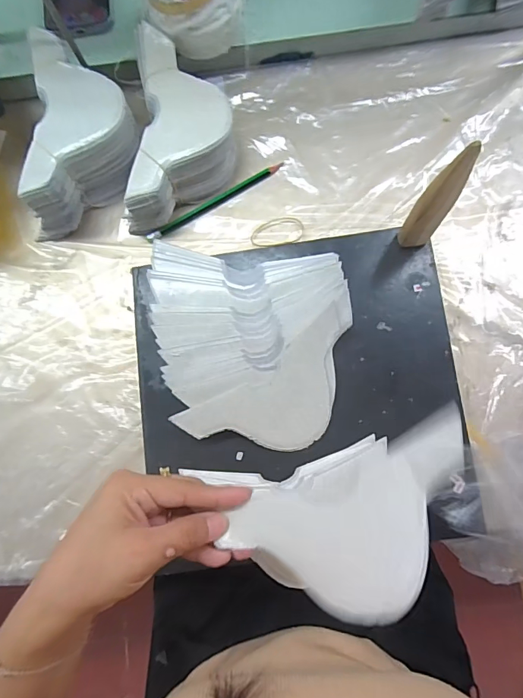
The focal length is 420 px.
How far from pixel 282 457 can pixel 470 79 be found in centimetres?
45.5

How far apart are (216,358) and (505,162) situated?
14.63 inches

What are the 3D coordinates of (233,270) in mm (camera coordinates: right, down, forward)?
(-27, -77, 413)

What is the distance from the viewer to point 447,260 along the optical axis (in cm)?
43.5

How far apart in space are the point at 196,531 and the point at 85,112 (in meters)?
0.394

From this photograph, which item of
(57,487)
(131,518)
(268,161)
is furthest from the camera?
(268,161)

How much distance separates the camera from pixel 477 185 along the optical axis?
17.66 inches

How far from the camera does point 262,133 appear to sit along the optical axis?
1.541 ft

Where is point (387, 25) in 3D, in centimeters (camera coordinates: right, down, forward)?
(13.5, -34.9, 45.2)

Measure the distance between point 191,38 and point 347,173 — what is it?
214mm

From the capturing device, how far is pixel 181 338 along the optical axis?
1.246 ft

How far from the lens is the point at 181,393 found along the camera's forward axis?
376mm

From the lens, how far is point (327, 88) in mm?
469

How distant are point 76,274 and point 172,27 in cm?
27.0

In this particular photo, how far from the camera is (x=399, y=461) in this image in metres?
0.262

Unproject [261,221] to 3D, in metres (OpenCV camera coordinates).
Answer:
(0.000, -0.139, 0.457)

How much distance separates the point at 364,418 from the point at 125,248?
0.311 metres

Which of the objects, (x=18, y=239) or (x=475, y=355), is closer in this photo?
(x=475, y=355)

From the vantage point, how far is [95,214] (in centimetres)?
46.7

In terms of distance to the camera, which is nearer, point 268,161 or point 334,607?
point 334,607

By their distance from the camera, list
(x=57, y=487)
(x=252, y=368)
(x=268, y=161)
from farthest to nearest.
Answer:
(x=268, y=161), (x=57, y=487), (x=252, y=368)

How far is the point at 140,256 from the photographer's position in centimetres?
45.9
